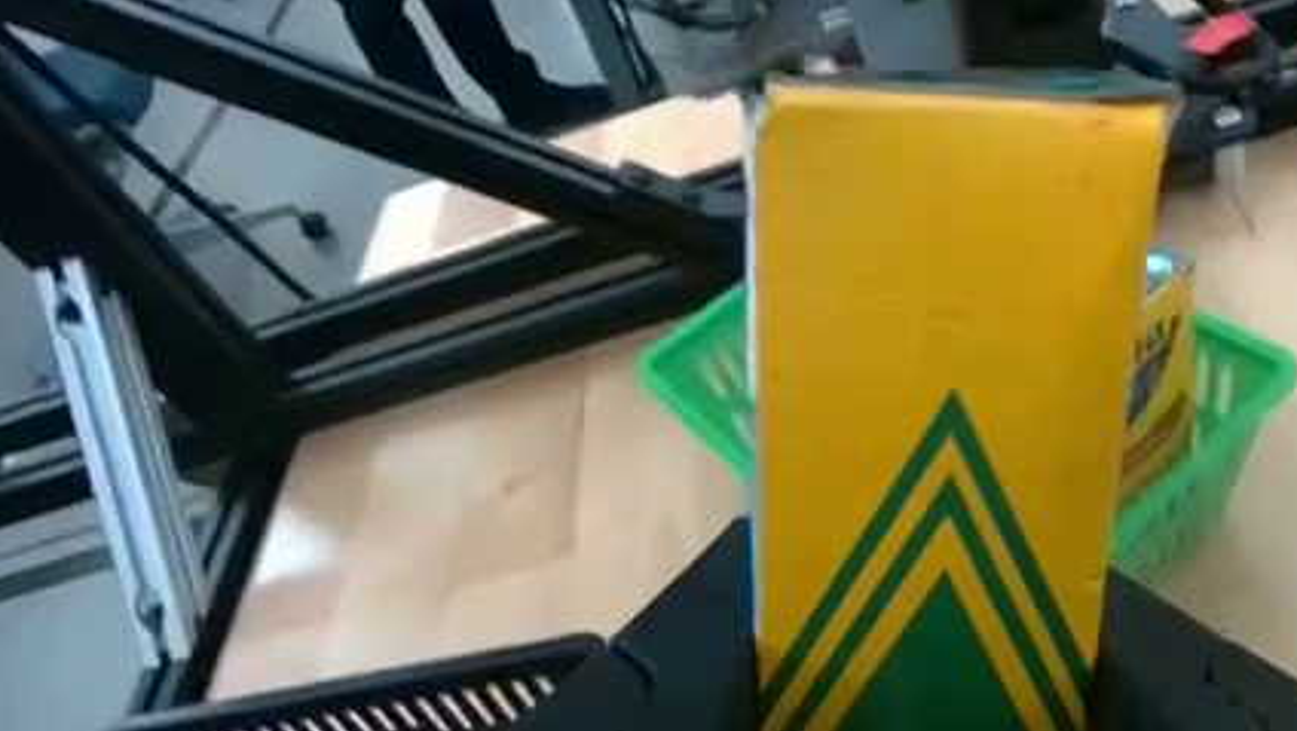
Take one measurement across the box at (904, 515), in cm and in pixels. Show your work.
Real span ≈ 2.6 cm
Edges: (758, 512), (1115, 520)
Span in pixels = √((1115 − 758)² + (520 − 512)²) = 357 px
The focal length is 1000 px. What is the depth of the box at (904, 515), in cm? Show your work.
Distance from the camera = focal length × real span ÷ span in pixels = 1000 × 2.6 ÷ 357 = 7.3 cm
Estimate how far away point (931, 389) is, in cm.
7.0
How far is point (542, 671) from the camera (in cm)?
24.5
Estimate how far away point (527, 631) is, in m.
0.32
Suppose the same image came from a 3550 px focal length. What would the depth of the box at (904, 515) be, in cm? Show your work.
Distance from the camera = focal length × real span ÷ span in pixels = 3550 × 2.6 ÷ 357 = 25.9 cm
